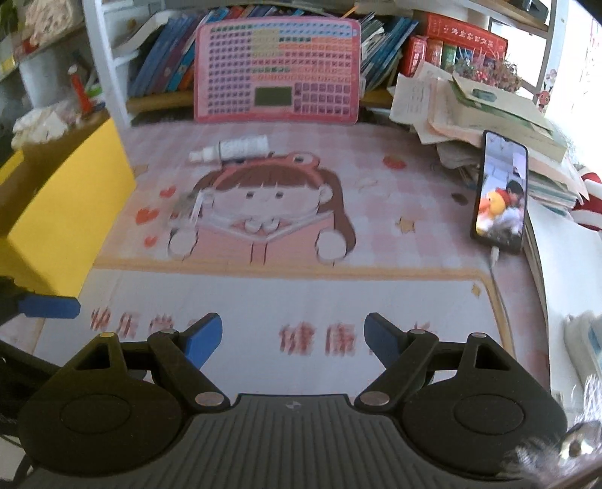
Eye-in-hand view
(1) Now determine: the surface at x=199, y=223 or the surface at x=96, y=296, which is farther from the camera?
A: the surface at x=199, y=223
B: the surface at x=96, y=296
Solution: A
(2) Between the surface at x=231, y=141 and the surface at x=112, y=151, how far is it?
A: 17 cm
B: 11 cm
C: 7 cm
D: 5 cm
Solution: A
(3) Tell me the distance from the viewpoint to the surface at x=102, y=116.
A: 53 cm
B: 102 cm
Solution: A
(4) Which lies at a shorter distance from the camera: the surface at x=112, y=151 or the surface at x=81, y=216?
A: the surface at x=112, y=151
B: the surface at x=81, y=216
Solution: B
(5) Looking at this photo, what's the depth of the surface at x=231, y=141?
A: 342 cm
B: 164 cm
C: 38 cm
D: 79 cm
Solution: C
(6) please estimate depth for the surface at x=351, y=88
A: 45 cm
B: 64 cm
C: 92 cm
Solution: A
